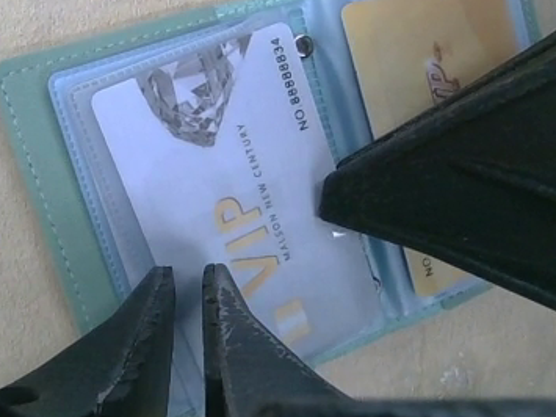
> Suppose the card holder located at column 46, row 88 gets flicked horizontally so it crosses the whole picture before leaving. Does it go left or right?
right
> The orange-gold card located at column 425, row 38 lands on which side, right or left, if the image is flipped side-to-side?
left
